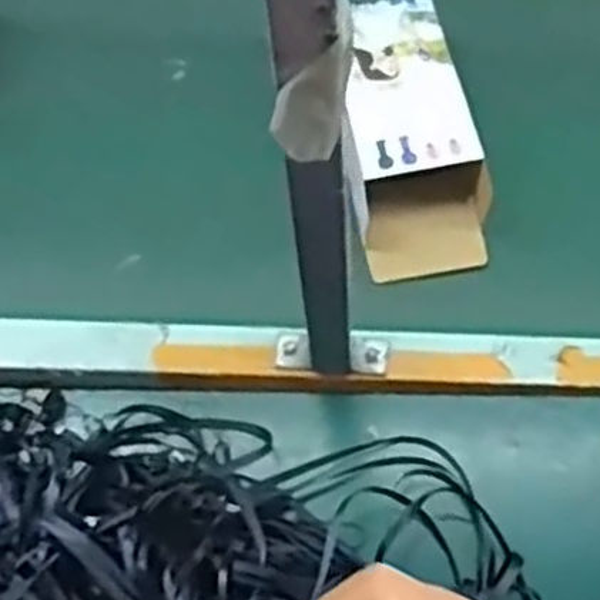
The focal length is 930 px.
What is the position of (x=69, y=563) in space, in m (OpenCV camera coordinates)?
(-0.141, 0.163, 0.613)

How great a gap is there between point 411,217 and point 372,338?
0.10 m

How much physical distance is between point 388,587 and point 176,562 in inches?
10.79

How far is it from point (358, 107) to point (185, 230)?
185mm

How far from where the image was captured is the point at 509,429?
0.68 meters

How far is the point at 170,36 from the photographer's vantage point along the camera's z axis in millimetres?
875

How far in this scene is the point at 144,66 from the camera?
2.837ft

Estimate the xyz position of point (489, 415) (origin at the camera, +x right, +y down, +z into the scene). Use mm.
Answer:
(143, 86, 691)

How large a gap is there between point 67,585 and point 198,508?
0.294 ft

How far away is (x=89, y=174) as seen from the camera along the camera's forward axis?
0.83 m

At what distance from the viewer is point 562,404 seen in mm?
679

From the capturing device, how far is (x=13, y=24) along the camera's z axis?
0.89m

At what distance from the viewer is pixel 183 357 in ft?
2.35

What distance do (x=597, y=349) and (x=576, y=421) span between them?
6.0 centimetres

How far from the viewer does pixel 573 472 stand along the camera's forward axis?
65.2cm

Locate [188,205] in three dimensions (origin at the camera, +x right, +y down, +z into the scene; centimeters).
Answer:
(-9.5, -8.3, 82.3)

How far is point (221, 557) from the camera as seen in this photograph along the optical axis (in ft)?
1.98

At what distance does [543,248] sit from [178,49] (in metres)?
0.39
